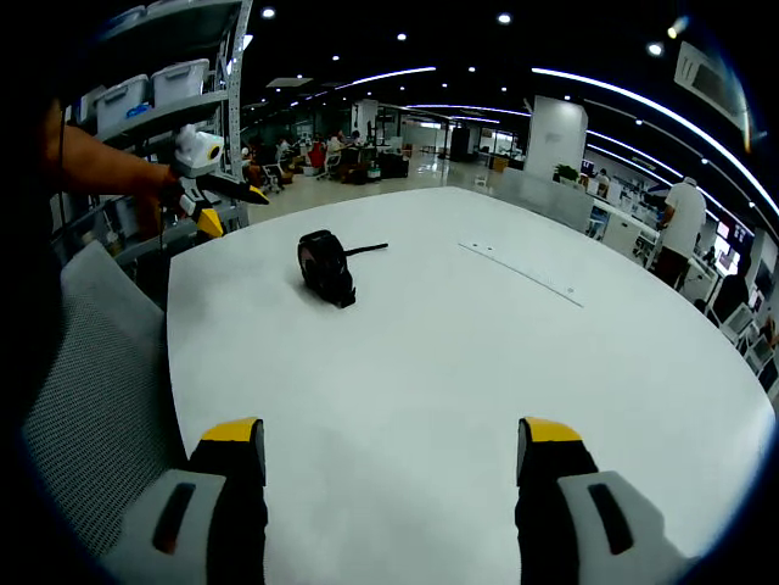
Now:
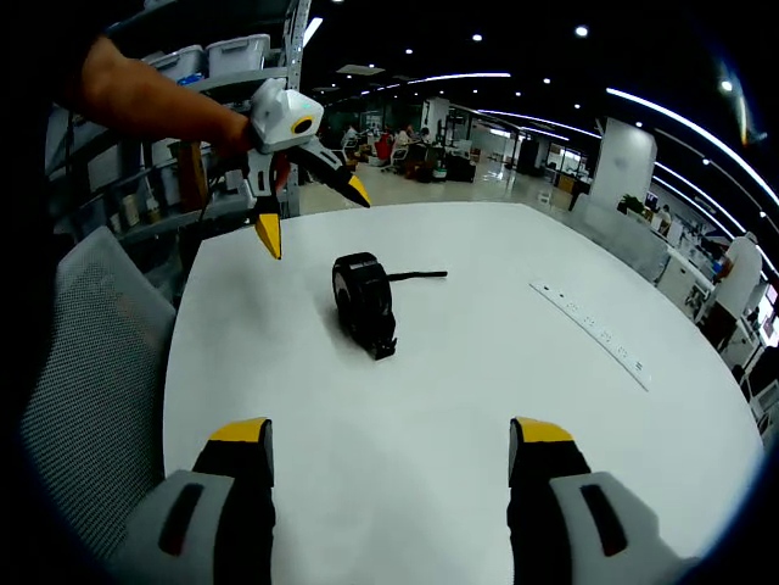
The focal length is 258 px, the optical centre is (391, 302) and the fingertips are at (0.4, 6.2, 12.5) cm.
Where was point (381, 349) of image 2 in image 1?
[344, 299]
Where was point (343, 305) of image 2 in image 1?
[310, 271]
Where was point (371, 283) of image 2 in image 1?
[331, 249]
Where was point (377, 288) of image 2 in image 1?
[335, 252]
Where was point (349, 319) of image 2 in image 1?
[317, 280]
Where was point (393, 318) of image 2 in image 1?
[350, 274]
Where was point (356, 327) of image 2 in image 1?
[323, 285]
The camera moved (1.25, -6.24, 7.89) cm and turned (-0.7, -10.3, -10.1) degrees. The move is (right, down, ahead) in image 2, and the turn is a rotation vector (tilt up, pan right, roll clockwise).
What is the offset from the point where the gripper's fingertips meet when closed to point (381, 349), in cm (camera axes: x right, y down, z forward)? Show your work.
Match in image 1: (344, 299)
Lens distortion: small
With the camera's turn undone = (344, 299) rotated by (0.7, 10.3, 10.1) degrees = (392, 292)
Disparity in y = 292 - 349 = -57 px
Pixels from centre = 292 - 302 = -10 px
Depth = (focal length * move down - pixels from centre * move ahead) / disparity = (258 * (-6.24) - (-10) * 7.89) / (-57) = (-1609.92 - (-78.9)) / (-57) = -1531.02 / (-57) = 26.9 cm
Right of the camera = (x - centre x) * depth / focal length = (381 - 391) * 26.9 / 258 = -1.0 cm
Down from the camera = (y - centre y) * depth / focal length = (349 - 302) * 26.9 / 258 = 4.9 cm
From the fingertips = (right, down, depth) - fingertips = (-1.0, 4.9, 26.9) - (0.4, 6.2, 12.5) = (-1.4, -1.3, 14.4) cm
Would the fingertips close on that exact spot? no
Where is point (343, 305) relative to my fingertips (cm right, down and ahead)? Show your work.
Match in image 1: (310, 271)
Lens distortion: small
With the camera's turn undone = (310, 271) rotated by (0.7, 10.3, 10.1) degrees = (365, 260)
Disparity in y = 260 - 305 = -45 px
Pixels from centre = 260 - 302 = -42 px
Depth = (focal length * move down - pixels from centre * move ahead) / disparity = (258 * (-6.24) - (-42) * 7.89) / (-45) = (-1609.92 - (-331.38)) / (-45) = -1278.54 / (-45) = 28.4 cm
Right of the camera = (x - centre x) * depth / focal length = (343 - 391) * 28.4 / 258 = -5.3 cm
Down from the camera = (y - centre y) * depth / focal length = (305 - 302) * 28.4 / 258 = 0.3 cm
From the fingertips = (right, down, depth) - fingertips = (-5.3, 0.3, 28.4) - (0.4, 6.2, 12.5) = (-5.7, -5.9, 15.9) cm
Would the fingertips close on that exact spot? no
